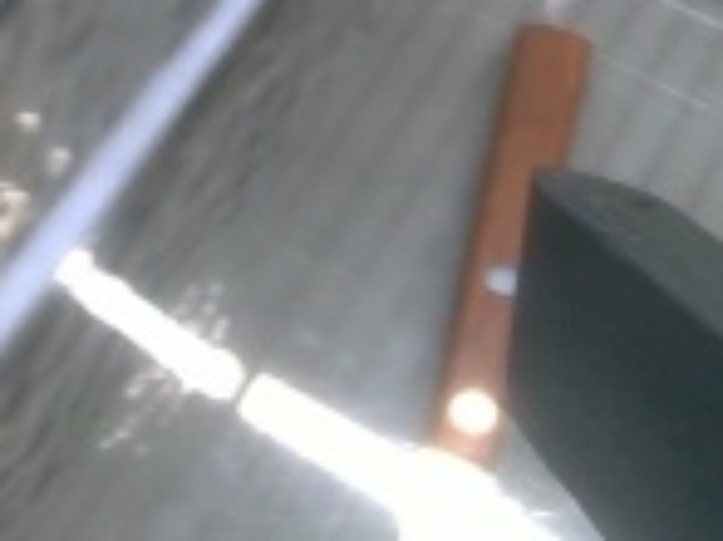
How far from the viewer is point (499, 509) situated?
219 millimetres

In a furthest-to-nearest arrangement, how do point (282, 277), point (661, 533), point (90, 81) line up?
point (282, 277), point (90, 81), point (661, 533)

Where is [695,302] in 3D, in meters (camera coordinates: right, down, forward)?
(0.023, 0.002, 0.083)

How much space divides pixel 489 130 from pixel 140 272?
0.10m

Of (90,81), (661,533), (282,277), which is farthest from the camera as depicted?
(282,277)

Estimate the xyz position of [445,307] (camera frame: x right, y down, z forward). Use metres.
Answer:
(0.016, 0.007, 0.232)

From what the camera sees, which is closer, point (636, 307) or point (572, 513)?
point (636, 307)

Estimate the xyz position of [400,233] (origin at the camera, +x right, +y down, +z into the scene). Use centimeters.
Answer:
(0.8, -0.8, 23.5)

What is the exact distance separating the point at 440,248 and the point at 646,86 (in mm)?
63

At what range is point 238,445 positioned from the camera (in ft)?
0.71

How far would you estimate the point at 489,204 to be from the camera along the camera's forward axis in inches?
8.94

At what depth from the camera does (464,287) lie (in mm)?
227

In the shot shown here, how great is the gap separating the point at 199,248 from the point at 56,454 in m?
0.05

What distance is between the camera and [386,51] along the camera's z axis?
24.9cm

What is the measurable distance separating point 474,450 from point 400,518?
2.0cm

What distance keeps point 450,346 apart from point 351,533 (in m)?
0.04

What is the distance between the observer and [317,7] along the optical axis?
195mm

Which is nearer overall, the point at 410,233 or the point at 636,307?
the point at 636,307

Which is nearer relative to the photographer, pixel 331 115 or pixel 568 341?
pixel 568 341

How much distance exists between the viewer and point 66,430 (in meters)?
0.19

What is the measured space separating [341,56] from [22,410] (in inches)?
4.61

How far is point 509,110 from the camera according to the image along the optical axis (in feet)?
0.77

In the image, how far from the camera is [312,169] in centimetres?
23.6
